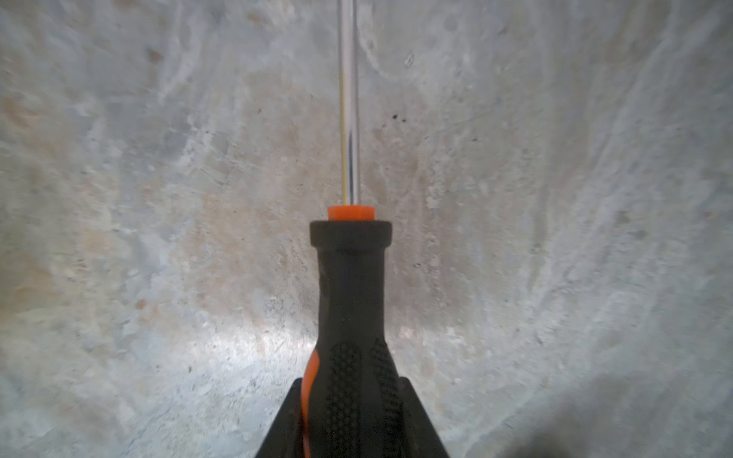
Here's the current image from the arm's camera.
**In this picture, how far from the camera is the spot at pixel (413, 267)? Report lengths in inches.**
About 4.7 in

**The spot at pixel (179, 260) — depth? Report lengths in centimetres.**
About 11.2 cm

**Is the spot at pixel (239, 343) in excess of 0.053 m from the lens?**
Yes

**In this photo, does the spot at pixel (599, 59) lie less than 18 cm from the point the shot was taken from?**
Yes

